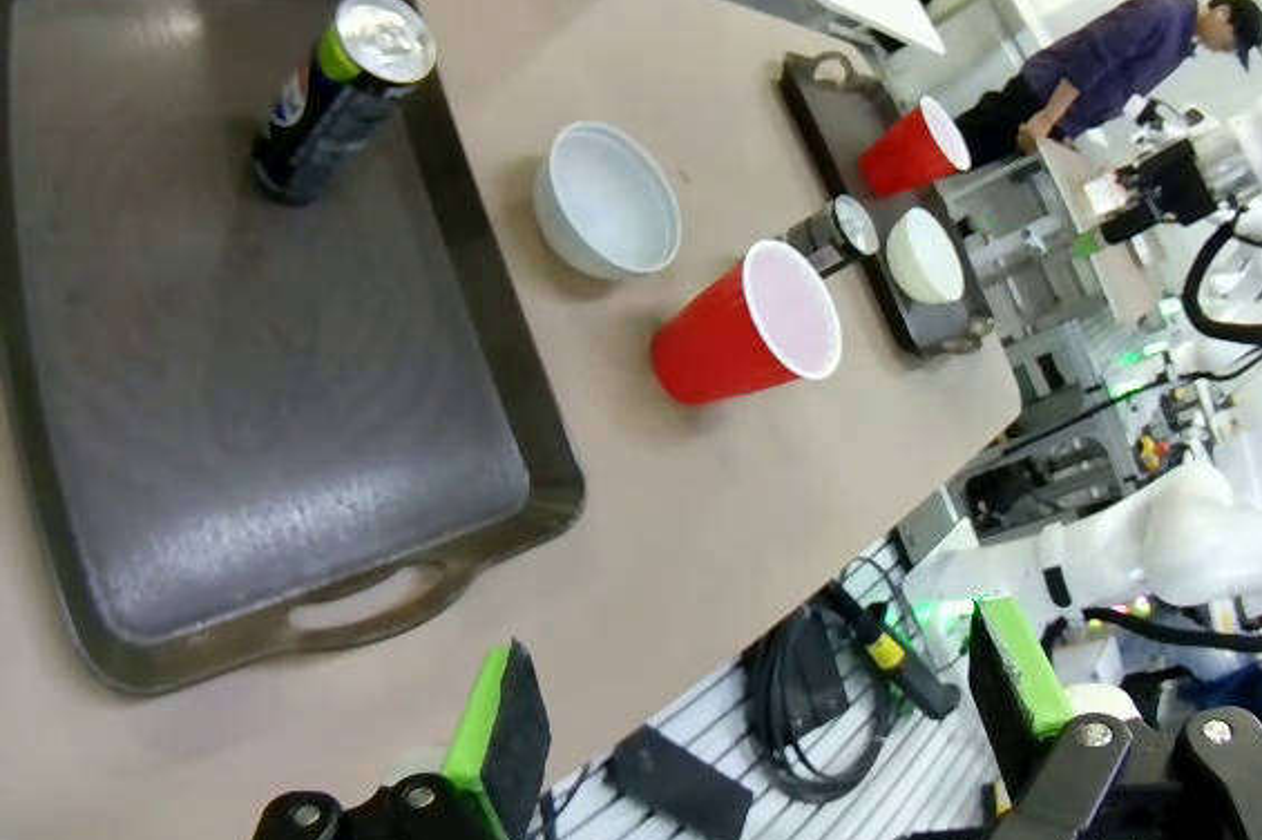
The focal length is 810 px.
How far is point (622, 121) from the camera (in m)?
0.646
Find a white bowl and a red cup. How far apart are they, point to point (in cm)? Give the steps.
White bowl: pixel (608, 215), depth ≈ 57.3 cm
Red cup: pixel (762, 329), depth ≈ 52.0 cm
Gap in the image plane ≈ 13.4 cm
Depth gap = 57.3 - 52.0 = 5.3 cm
Total distance = √(gap in the image plane² + depth gap²) = √(13.4² + 5.3²) = 14.4 cm
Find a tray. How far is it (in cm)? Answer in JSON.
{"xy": [275, 405], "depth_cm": 34.4}
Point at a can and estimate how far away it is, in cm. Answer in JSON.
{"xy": [374, 50], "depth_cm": 31.9}
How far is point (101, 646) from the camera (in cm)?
23.3
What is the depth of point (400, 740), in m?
0.324
